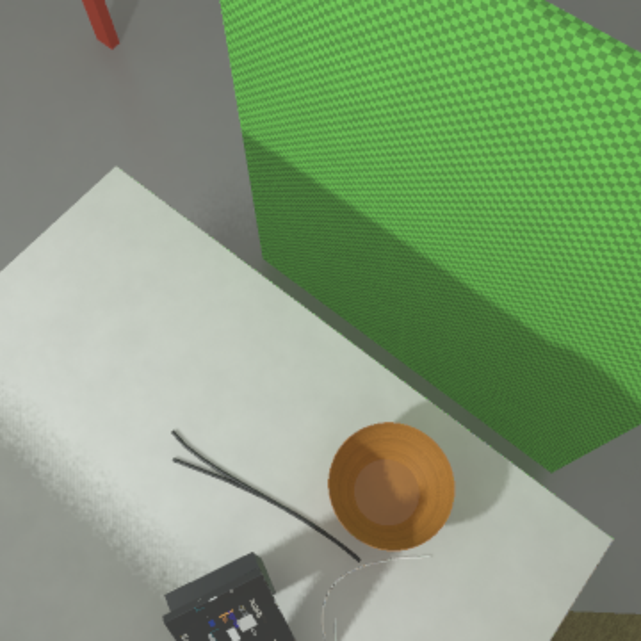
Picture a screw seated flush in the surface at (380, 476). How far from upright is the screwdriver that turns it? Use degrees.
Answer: 0°
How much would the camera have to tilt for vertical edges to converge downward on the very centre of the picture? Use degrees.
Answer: 22°
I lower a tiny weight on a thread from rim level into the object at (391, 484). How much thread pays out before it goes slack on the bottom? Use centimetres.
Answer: 7.6 centimetres
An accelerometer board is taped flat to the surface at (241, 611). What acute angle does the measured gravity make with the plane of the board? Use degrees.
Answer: 36°
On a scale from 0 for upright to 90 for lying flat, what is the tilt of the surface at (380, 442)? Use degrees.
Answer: 32°
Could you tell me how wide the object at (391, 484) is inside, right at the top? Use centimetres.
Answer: 18.8 centimetres
